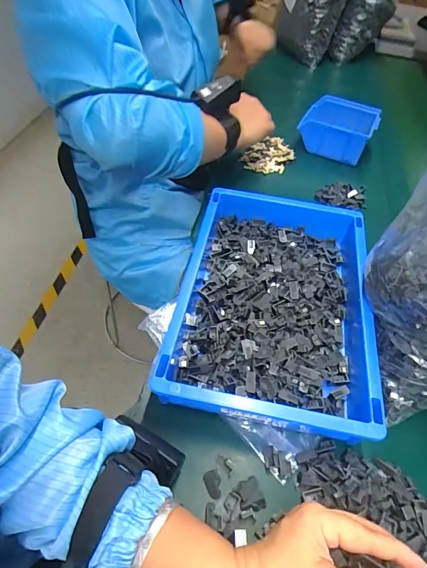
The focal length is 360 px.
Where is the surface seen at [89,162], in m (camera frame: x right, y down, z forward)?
(-0.237, -0.233, 0.686)

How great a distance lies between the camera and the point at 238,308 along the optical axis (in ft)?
1.396

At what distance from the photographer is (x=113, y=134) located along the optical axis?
1.274 feet

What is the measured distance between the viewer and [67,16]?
42.0 cm

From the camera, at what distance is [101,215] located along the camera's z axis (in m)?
0.748

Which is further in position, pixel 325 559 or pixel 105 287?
pixel 105 287

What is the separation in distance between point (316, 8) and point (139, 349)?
1.088m

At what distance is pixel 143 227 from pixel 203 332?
40.0cm

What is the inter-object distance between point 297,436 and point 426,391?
0.137 metres

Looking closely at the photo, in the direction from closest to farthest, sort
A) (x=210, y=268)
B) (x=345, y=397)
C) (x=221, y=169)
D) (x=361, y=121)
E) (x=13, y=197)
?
(x=345, y=397), (x=210, y=268), (x=221, y=169), (x=361, y=121), (x=13, y=197)

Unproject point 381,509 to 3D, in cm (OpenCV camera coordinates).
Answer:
(14.6, 19.5, 31.1)

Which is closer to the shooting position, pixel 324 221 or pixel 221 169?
pixel 324 221

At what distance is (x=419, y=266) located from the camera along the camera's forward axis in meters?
0.336

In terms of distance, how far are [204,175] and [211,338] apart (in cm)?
39.2

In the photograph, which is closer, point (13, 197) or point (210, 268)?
point (210, 268)

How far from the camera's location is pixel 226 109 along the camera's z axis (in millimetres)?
505

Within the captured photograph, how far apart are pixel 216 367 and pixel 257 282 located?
0.415 ft

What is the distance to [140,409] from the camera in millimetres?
376

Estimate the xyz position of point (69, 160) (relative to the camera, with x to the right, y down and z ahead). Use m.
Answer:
(-0.289, -0.248, 0.721)

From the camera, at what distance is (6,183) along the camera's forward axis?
1.658 m

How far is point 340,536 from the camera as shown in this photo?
9.48 inches

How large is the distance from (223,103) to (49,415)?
0.435 metres

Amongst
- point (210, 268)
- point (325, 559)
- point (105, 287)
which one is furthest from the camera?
point (105, 287)
